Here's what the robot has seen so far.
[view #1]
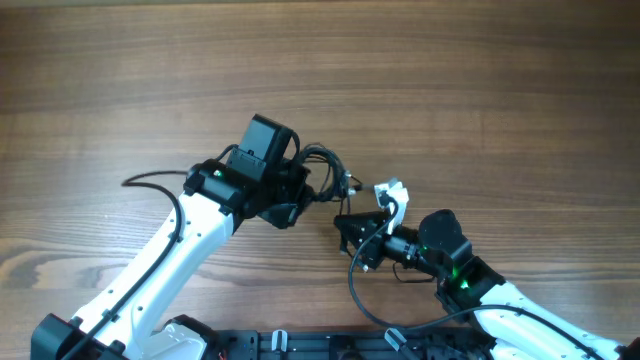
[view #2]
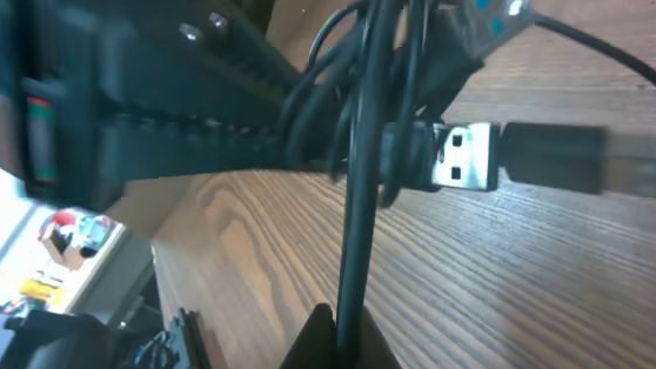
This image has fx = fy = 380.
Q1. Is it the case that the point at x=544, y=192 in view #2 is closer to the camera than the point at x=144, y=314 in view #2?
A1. Yes

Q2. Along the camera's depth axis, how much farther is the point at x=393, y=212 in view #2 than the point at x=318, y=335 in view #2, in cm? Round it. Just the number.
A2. 23

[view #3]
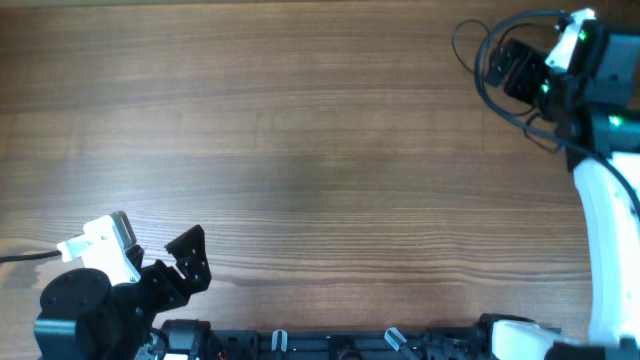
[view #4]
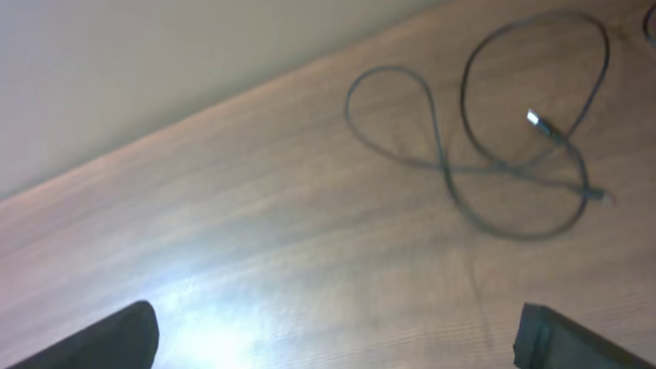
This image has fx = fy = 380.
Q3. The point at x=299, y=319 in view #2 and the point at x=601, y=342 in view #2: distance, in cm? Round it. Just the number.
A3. 22

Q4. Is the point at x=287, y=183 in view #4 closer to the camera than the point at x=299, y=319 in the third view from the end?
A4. No

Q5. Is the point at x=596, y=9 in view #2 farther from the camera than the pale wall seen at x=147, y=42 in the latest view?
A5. No

